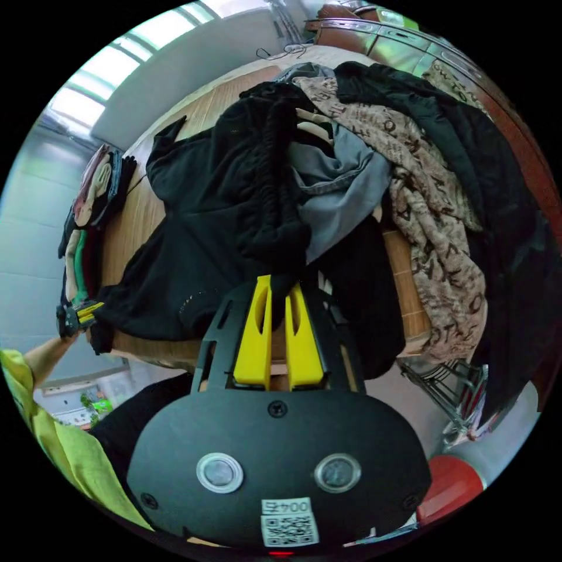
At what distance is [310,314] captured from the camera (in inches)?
3.47

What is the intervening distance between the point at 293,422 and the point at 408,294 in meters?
0.27

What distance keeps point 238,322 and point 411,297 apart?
26.6 centimetres

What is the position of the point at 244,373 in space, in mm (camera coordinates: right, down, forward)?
(-16, 36, 61)

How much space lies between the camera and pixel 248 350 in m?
0.07

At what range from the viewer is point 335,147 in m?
0.20

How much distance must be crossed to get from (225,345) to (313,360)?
0.134ft

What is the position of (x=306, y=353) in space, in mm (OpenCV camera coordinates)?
(10, 31, 69)

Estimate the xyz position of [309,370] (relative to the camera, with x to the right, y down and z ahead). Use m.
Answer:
(0.011, 0.036, 0.063)

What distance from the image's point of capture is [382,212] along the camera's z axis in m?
0.22

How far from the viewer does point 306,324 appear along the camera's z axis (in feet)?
0.27

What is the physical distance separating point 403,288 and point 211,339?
27.3 centimetres

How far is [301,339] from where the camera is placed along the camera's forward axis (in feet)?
0.25

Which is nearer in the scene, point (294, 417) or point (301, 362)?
point (294, 417)

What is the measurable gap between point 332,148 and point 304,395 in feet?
1.02

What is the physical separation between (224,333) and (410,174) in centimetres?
31.1

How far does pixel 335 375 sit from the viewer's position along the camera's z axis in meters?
0.06

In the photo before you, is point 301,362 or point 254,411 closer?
point 254,411

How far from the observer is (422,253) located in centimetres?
19.9

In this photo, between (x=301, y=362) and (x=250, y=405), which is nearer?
(x=250, y=405)

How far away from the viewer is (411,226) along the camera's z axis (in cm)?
19.9
